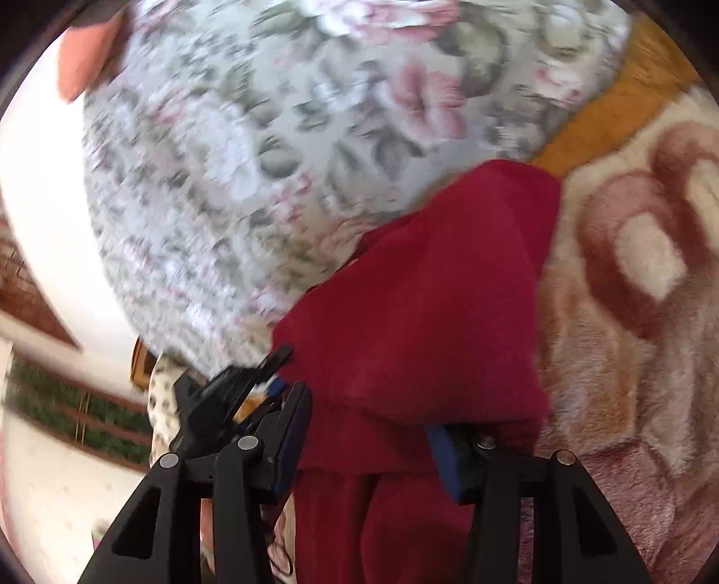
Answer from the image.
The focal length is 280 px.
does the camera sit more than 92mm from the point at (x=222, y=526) No.
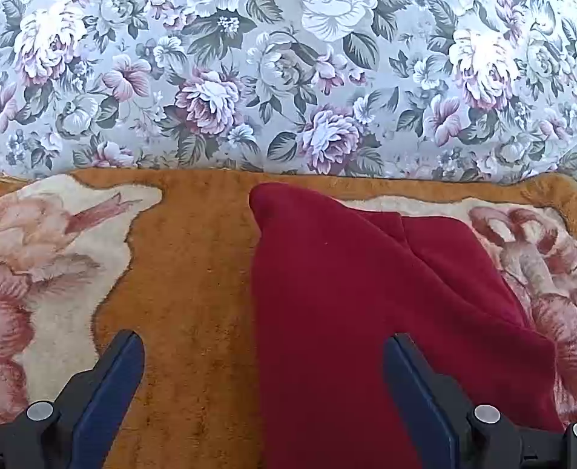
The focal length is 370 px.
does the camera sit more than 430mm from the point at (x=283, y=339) No.
